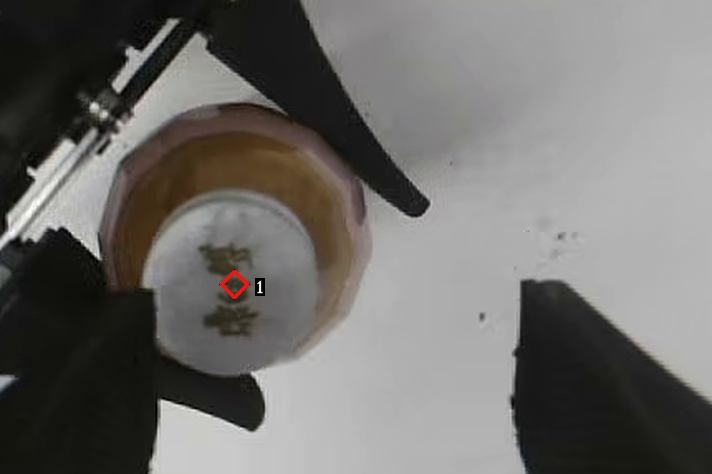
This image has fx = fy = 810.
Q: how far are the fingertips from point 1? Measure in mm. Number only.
19
